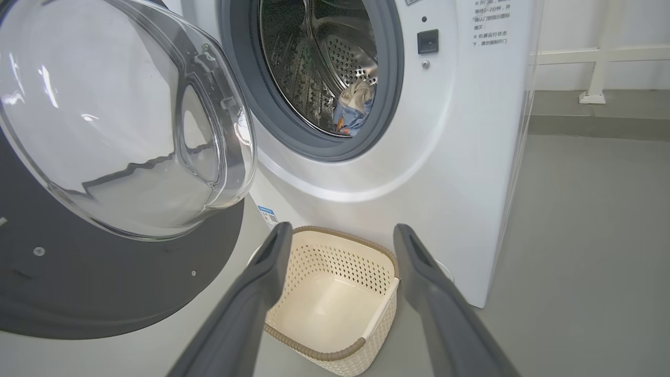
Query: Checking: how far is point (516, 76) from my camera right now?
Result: 8.9 in
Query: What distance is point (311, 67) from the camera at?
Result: 24.7 in
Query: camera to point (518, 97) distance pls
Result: 9.2 in
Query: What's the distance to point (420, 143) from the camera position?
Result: 13.0 in
